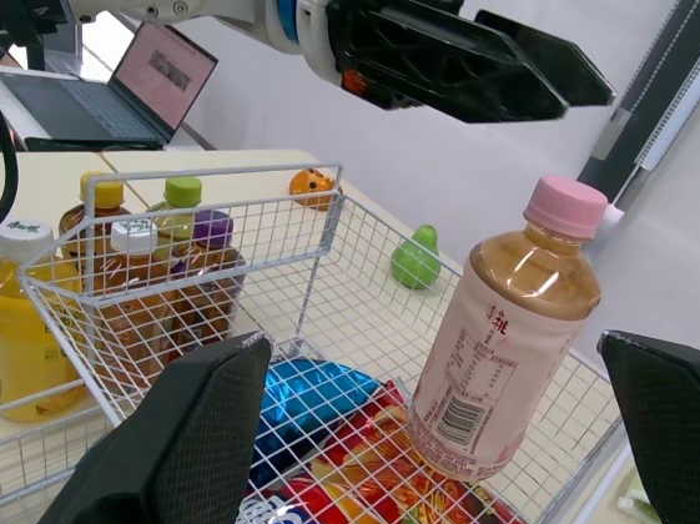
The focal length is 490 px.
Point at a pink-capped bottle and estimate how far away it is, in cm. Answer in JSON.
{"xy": [528, 292], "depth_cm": 19.5}
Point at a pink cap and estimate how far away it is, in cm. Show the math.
Pixel: (567, 206)
Opposite edges: (533, 193), (600, 220)
Size in pixels = sqrt((600 - 533)^2 + (220 - 193)^2) = 72 px
Real size: about 2.8 cm
Distance from the camera = focal length * real size / size in pixels = 490 * 2.8 / 72 = 19.1 cm
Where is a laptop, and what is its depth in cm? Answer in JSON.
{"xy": [142, 105], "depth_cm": 110.7}
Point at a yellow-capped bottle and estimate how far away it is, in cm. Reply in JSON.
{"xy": [34, 364], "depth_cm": 31.5}
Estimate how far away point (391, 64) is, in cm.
16.8
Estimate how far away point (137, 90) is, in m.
1.12
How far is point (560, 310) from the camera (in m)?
0.20
